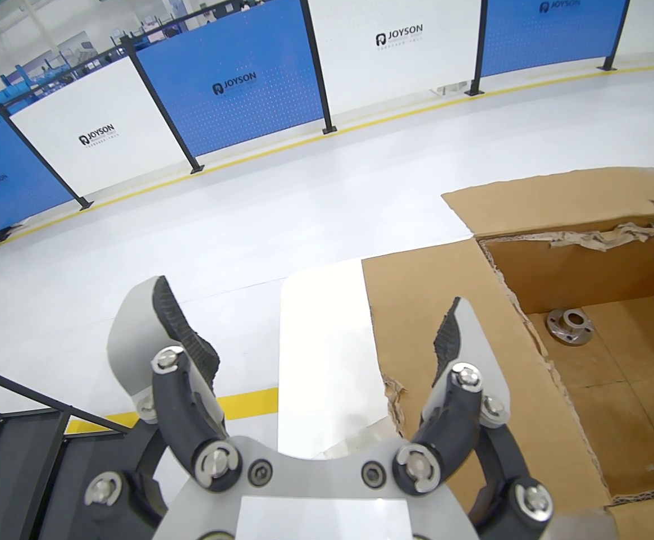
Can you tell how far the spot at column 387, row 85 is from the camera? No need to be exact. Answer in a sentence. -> The distance between the lens and the spot at column 387, row 85 is 256 cm.
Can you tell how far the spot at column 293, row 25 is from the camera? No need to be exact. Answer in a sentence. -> The distance between the lens and the spot at column 293, row 25 is 217 cm.
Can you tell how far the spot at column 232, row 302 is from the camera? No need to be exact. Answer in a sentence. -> The distance between the lens and the spot at column 232, row 302 is 142 cm.
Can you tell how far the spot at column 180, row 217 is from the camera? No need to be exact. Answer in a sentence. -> The distance between the lens and the spot at column 180, row 217 is 215 cm.
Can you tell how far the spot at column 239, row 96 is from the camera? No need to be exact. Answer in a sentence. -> The distance between the lens and the spot at column 239, row 96 is 244 cm.
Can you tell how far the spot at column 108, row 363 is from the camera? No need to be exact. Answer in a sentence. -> The distance between the lens and the spot at column 108, row 363 is 130 cm.
